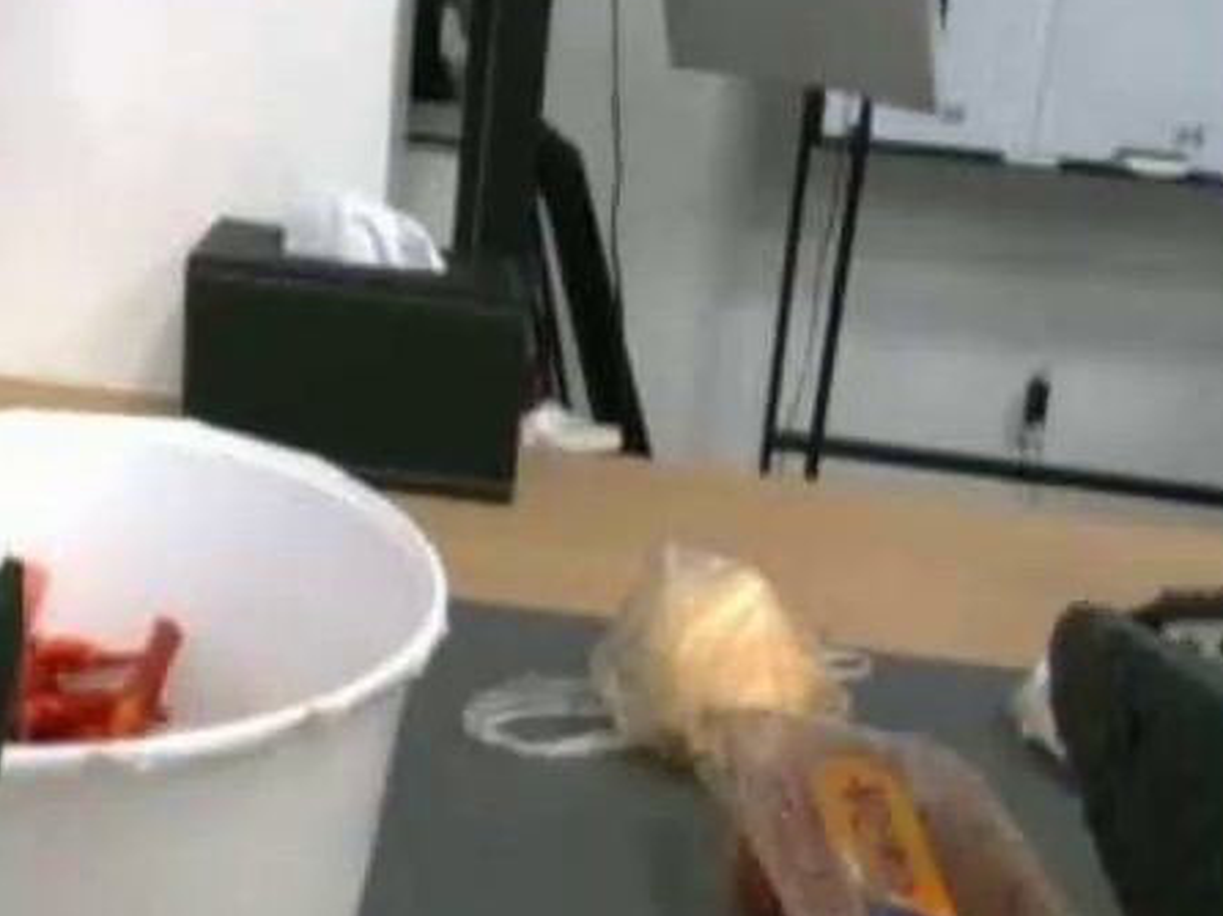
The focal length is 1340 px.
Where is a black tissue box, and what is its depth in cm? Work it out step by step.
Position in the image: (390, 374)
Opposite edges: (184, 330), (530, 391)
Size in pixels = √((530 - 184)² + (391 - 330)²) = 351 px
True size ≈ 19.8 cm
Distance = focal length · true size / size in pixels = 1340 · 19.8 / 351 = 75.6 cm
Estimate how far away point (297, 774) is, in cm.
33.8
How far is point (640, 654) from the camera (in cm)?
54.4
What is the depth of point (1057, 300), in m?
3.110
